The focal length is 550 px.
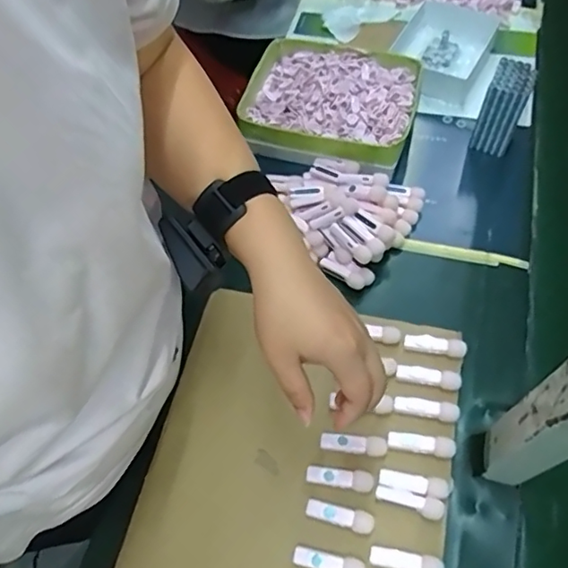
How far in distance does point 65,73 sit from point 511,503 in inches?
21.01

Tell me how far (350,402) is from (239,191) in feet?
0.572

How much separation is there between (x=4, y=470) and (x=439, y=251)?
0.546m

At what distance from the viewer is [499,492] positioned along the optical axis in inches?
21.57

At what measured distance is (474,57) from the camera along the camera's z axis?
2.870 feet

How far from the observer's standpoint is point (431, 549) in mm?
505

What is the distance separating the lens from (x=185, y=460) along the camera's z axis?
0.581 metres

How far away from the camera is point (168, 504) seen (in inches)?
22.03

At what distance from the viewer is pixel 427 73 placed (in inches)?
32.53

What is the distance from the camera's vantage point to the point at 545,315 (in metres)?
0.819

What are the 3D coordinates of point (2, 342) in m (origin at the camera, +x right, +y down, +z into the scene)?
(-0.127, 0.026, 0.248)

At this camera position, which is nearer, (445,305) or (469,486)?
(469,486)

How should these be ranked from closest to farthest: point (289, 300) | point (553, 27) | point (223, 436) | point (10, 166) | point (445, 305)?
point (10, 166)
point (289, 300)
point (223, 436)
point (445, 305)
point (553, 27)

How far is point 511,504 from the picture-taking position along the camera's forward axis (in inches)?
21.31

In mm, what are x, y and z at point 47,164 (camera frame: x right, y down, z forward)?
(-108, -55, 251)

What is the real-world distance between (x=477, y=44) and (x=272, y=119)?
0.365 meters

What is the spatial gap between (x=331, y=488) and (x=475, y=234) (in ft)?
1.230

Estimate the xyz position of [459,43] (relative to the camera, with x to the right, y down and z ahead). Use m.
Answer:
(0.277, -0.380, 0.863)

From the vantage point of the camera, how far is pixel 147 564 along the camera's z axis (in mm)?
532

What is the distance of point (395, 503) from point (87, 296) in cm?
37.1

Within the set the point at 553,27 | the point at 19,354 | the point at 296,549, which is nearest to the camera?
the point at 19,354

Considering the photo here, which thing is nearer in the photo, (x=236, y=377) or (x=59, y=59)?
(x=59, y=59)

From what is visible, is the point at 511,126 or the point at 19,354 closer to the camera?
the point at 19,354
